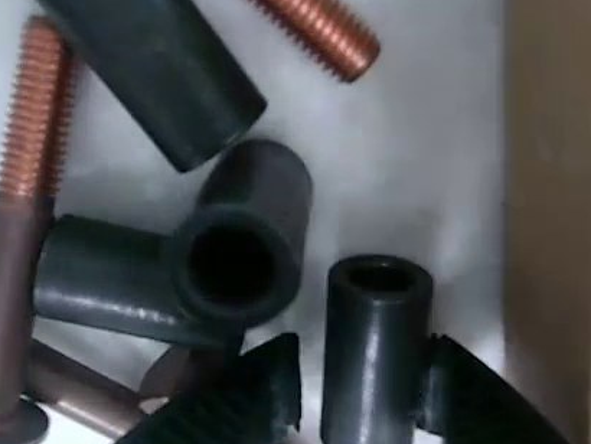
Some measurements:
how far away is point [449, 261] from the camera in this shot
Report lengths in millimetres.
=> About 116 mm.
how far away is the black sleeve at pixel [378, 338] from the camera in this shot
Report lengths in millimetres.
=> About 104 mm.
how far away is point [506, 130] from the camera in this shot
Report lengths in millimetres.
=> About 106 mm.
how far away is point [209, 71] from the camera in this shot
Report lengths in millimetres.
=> About 90 mm.
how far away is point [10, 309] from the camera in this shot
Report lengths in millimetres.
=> About 99 mm.
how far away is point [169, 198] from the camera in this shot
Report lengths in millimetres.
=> About 112 mm.
